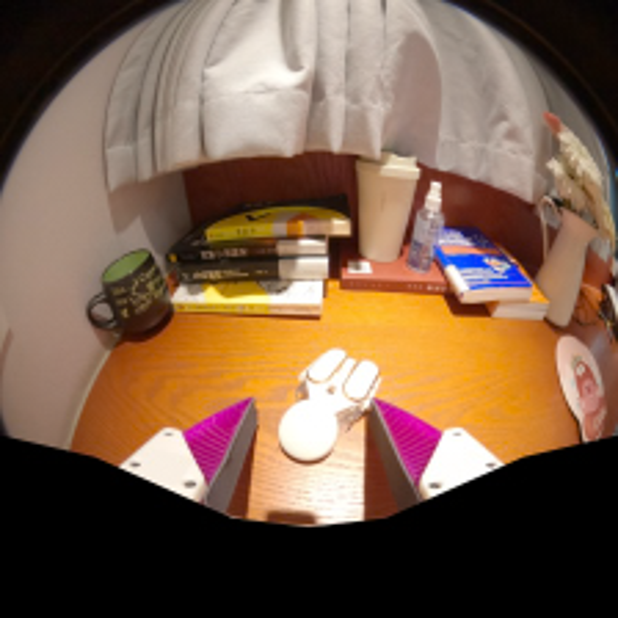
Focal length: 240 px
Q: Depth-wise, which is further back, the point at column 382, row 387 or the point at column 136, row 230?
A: the point at column 136, row 230
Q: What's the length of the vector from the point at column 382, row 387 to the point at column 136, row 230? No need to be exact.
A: approximately 0.46m
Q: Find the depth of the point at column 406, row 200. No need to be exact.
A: approximately 0.35m
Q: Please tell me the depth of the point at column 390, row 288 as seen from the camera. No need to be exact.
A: approximately 0.40m
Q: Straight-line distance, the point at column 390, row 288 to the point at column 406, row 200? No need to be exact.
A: approximately 0.16m
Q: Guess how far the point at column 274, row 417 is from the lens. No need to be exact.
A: approximately 0.23m
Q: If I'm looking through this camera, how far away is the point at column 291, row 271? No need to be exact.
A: approximately 0.38m
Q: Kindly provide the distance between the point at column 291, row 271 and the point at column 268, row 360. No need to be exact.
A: approximately 0.15m
